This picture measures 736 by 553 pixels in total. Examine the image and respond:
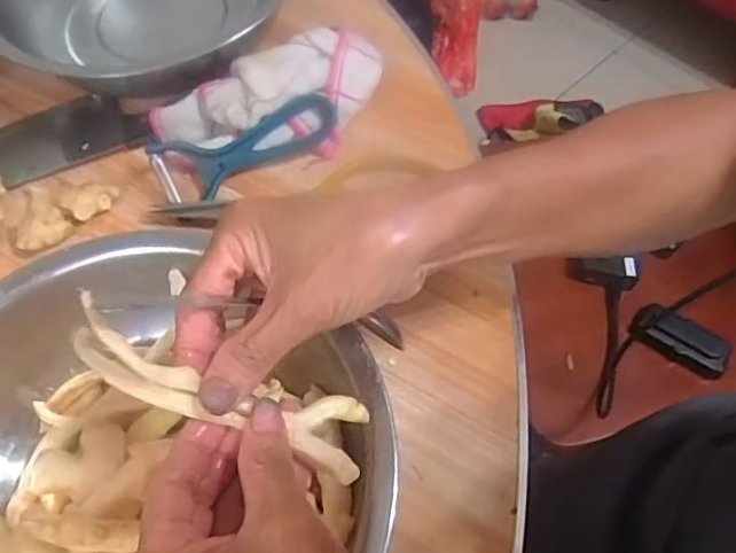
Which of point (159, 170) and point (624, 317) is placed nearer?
point (159, 170)

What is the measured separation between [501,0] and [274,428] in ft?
5.090

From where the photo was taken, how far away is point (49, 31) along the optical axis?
573 mm

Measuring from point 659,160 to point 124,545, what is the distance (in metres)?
0.340

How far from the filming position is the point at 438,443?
1.347 feet

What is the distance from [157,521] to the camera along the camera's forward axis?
25.7cm

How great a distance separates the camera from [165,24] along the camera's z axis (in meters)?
0.626

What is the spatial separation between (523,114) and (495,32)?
0.261 m

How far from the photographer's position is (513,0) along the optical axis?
160.9 cm

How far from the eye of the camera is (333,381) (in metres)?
0.400

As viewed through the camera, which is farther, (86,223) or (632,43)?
(632,43)

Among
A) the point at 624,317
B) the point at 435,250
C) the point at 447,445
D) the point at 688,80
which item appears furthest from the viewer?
the point at 688,80

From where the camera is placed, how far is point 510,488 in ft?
1.302

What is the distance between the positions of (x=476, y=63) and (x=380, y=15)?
0.978 m

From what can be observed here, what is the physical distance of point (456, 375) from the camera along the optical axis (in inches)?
17.04

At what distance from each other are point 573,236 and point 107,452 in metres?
0.282

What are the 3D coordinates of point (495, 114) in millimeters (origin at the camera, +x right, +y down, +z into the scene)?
(277, -351, 1425)

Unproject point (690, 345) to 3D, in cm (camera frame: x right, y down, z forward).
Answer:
(36.7, 7.9, 74.9)

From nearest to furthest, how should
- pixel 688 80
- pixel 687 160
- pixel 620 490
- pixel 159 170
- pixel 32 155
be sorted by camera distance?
1. pixel 687 160
2. pixel 620 490
3. pixel 159 170
4. pixel 32 155
5. pixel 688 80

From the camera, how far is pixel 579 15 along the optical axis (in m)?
1.607

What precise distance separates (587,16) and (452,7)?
34.4 cm

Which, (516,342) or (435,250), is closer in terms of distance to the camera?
(435,250)

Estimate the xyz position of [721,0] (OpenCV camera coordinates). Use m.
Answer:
(0.811, -0.632, 1.510)
